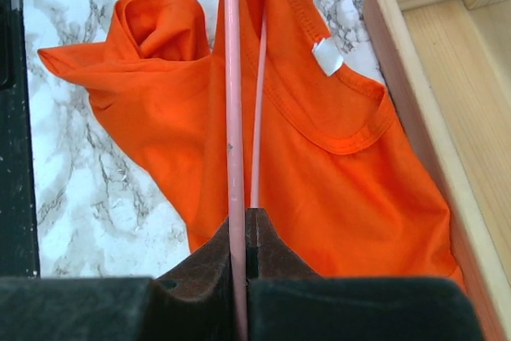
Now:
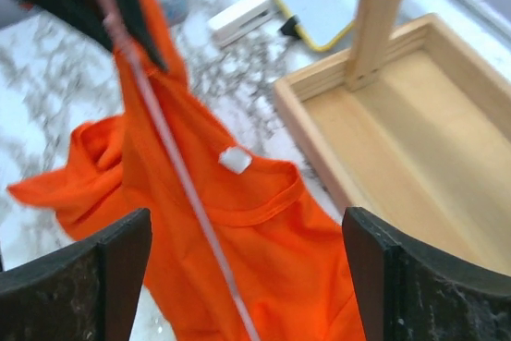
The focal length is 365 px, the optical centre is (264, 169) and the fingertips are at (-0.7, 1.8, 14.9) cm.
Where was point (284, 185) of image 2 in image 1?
[371, 113]
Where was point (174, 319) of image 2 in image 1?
[203, 231]
